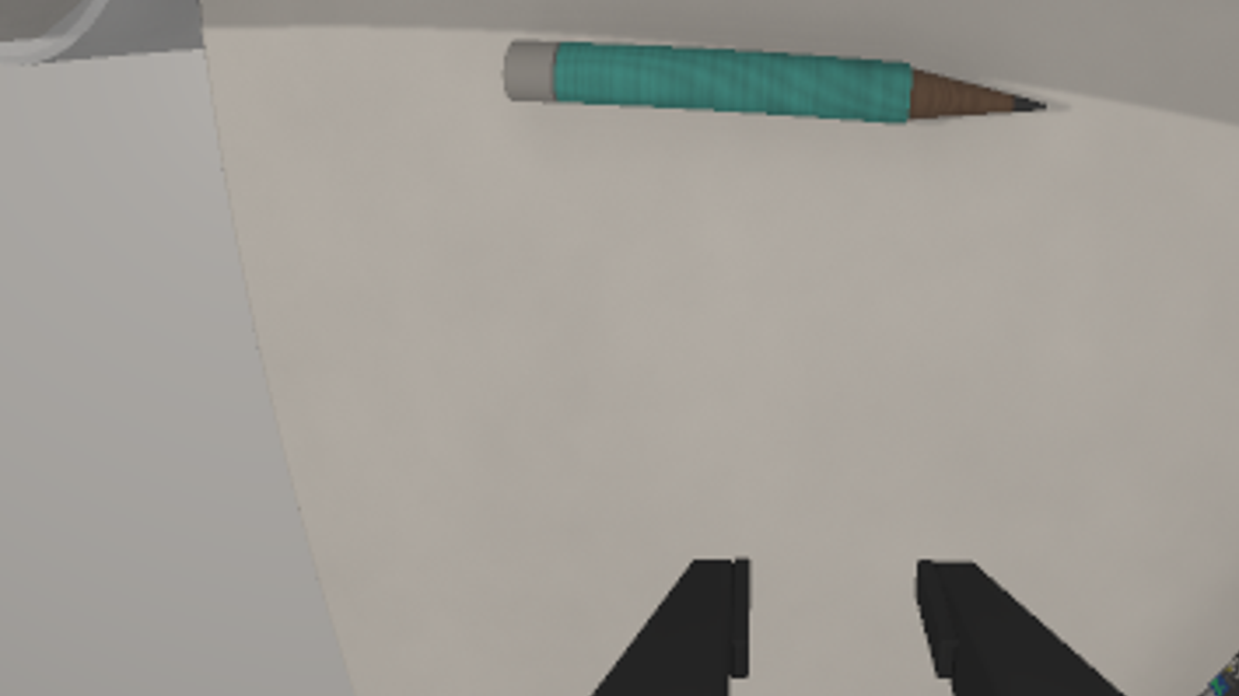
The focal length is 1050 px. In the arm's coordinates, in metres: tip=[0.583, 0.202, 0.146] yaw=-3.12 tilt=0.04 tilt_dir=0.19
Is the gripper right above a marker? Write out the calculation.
Marker: pixel (743, 82)
Going straight down, the gripper lands at: (816, 261)
Gap right in the image ≈ -0.019 m
Gap up in the image ≈ 0.048 m
Image right, in the arm's axes = (cos(yaw), sin(yaw)) = (cos(-3.12), sin(-3.12)) = (-1.000, -0.022)
Image up, in the arm's axes = (-sin(yaw), cos(yaw)) = (0.022, -1.000)
Move = gap right × image right + gap up × image up = -0.019 × (-1.000, -0.022) + 0.048 × (0.022, -1.000) = (0.020, -0.048) m
Goal = tip + move = (0.583, 0.202) + (0.020, -0.048) = (0.603, 0.154) m
Distance to move = √(0.020² + (-0.048)²) = 0.052 m
Lined up (within 0.02 m)? 0.052 ≥ 0.02, so no
